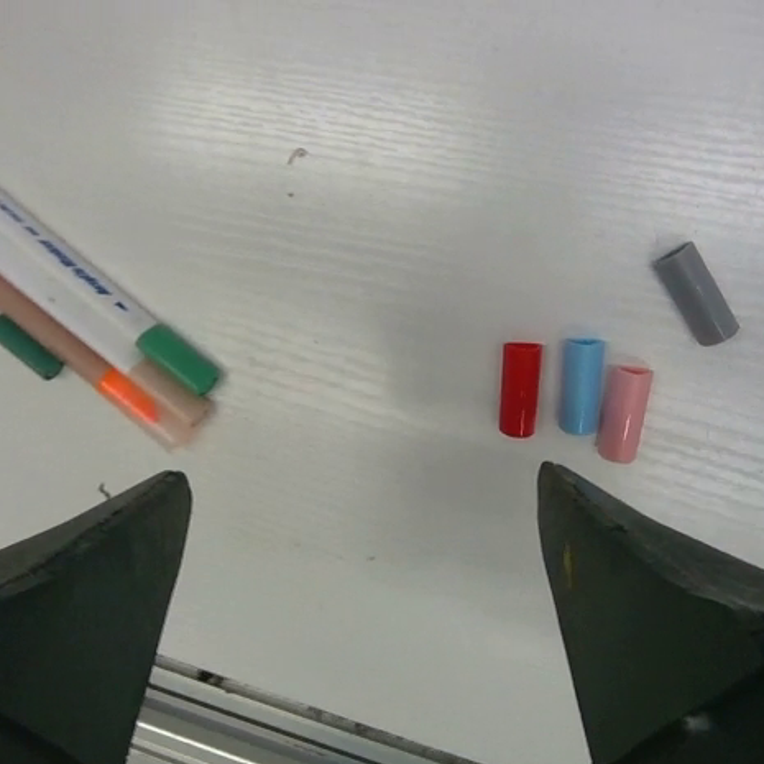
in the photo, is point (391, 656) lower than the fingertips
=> Yes.
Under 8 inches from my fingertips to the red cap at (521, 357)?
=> Yes.
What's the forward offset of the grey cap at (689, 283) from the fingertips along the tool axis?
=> The approach depth from the fingertips to the grey cap at (689, 283) is about 2.7 inches.
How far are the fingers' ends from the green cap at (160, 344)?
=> From the fingertips, the distance to the green cap at (160, 344) comes to 4.9 inches.
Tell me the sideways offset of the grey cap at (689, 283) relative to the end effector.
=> The lateral shift required before the jaws line up with the grey cap at (689, 283) is 3.8 inches right.
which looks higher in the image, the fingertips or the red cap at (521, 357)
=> In the image, the red cap at (521, 357) appears higher than the fingertips.
